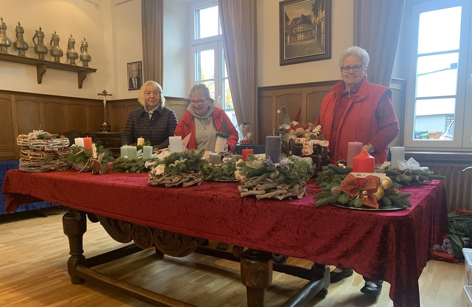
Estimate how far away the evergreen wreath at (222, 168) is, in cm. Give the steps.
Opposite edges: (203, 168), (236, 168)
True size ≈ 16.7 cm
Size in the image = 236 - 203 = 33 px
Focal length ≈ 320 px
Depth = focal length * true size / size in the image = 320 * 16.7 / 33 = 161.9 cm
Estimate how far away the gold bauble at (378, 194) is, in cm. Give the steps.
Opposite edges: (383, 188), (375, 199)
True size ≈ 4.1 cm
Size in the image = sqrt((383 - 375)^2 + (199 - 188)^2) = 14 px
Depth = focal length * true size / size in the image = 320 * 4.1 / 14 = 93.7 cm
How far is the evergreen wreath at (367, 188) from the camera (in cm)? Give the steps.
Opposite edges: (313, 197), (410, 202)
True size ≈ 32.0 cm
Size in the image = sqrt((410 - 313)^2 + (202 - 197)^2) = 97 px
Depth = focal length * true size / size in the image = 320 * 32.0 / 97 = 105.6 cm
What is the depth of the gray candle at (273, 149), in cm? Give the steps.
Opposite edges: (274, 135), (273, 163)
True size ≈ 11.2 cm
Size in the image = sqrt((274 - 273)^2 + (163 - 135)^2) = 28 px
Depth = focal length * true size / size in the image = 320 * 11.2 / 28 = 128.0 cm
